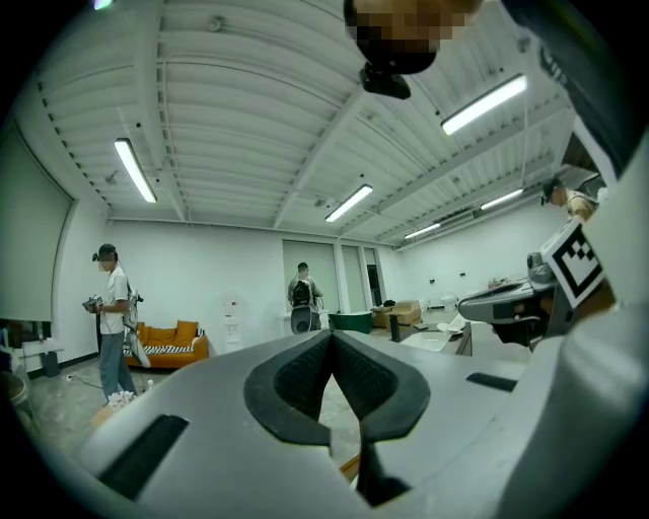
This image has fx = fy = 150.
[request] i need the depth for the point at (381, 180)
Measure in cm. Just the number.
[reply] 234.3
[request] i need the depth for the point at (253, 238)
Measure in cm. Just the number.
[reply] 303.3
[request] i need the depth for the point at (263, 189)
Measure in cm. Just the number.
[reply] 218.0
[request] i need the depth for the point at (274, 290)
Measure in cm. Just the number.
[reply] 300.3
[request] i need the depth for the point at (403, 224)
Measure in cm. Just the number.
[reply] 411.1
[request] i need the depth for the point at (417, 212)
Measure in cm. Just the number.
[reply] 351.6
